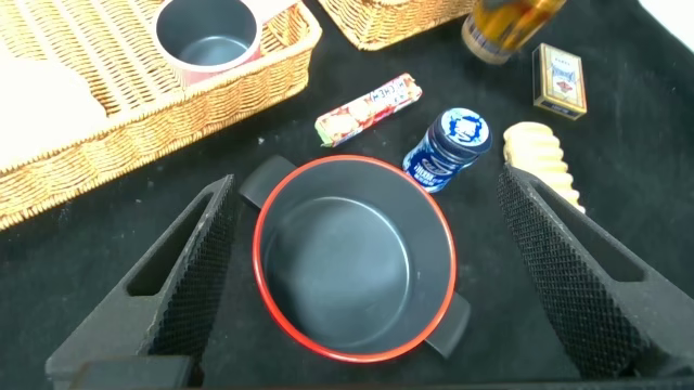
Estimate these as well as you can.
Input: How far back from the lens is the red-rimmed black pot @ x=355, y=249, in cm? Return JSON.
Output: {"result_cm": 31.0}
Input: Do you know how wide the red-rimmed black pot @ x=355, y=249 is, in cm? Return JSON.
Output: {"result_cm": 14.4}
